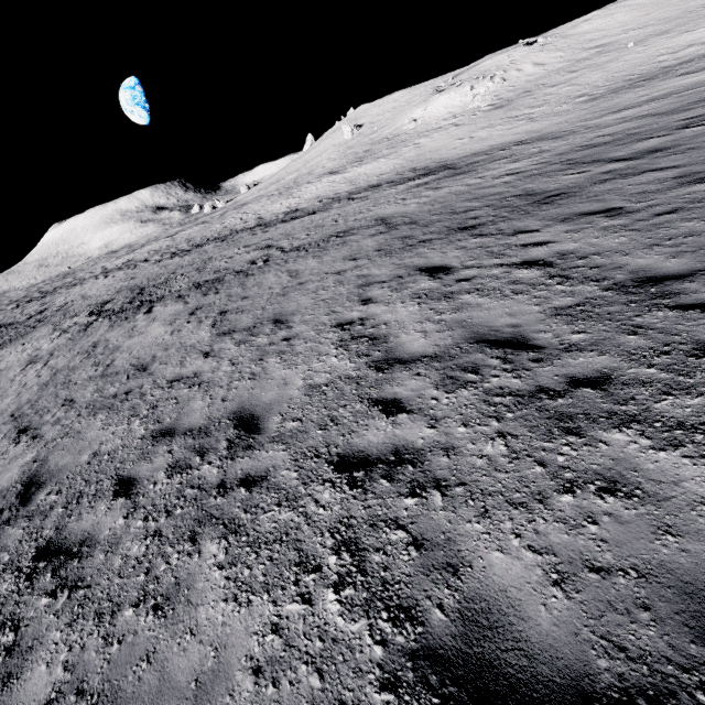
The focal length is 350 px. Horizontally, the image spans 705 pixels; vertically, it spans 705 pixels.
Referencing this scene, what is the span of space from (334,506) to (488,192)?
14170mm

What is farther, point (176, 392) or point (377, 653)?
point (176, 392)

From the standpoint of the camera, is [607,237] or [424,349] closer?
[424,349]

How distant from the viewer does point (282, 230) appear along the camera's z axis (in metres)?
24.0

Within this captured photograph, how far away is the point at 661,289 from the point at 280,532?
6.01m

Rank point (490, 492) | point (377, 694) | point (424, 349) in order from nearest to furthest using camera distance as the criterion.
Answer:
1. point (377, 694)
2. point (490, 492)
3. point (424, 349)

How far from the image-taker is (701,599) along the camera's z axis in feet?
6.89

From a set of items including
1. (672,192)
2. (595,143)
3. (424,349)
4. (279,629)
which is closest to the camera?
(279,629)

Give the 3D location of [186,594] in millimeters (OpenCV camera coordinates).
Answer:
(-1562, 2278, 3320)

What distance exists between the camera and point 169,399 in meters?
7.38

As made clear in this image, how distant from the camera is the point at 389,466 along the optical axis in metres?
3.84

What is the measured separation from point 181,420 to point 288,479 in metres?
3.29

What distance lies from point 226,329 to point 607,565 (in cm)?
956

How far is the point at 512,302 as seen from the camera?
6125 millimetres

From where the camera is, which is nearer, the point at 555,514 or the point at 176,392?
the point at 555,514

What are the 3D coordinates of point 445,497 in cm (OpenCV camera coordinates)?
(87, 135, 328)

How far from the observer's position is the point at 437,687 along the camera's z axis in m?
2.15

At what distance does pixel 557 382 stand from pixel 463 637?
2.85m

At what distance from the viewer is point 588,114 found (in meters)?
23.1

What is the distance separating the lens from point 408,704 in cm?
213

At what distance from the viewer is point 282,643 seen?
2.67 m

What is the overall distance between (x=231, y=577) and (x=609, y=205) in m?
10.7

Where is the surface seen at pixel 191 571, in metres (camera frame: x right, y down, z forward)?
(-1.62, 2.19, 3.53)
